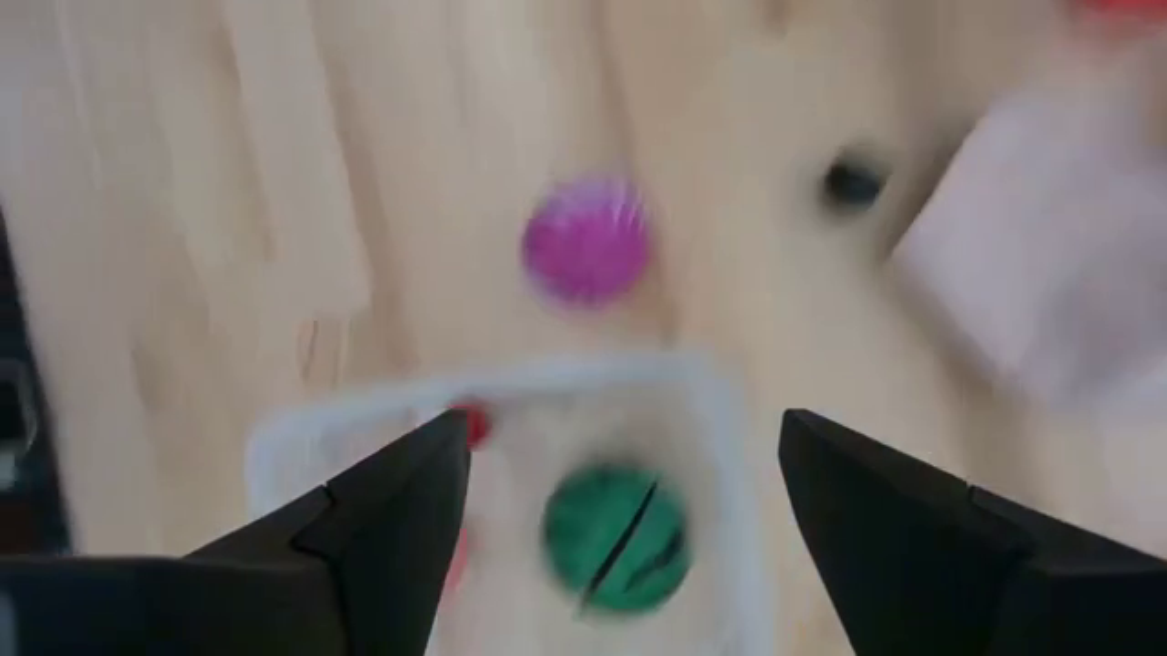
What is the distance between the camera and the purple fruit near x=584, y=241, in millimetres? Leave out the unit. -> 231
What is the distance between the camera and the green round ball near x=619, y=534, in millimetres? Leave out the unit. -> 217
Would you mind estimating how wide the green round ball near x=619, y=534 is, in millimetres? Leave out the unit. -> 54
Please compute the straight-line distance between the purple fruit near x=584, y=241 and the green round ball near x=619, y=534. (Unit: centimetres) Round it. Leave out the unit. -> 11
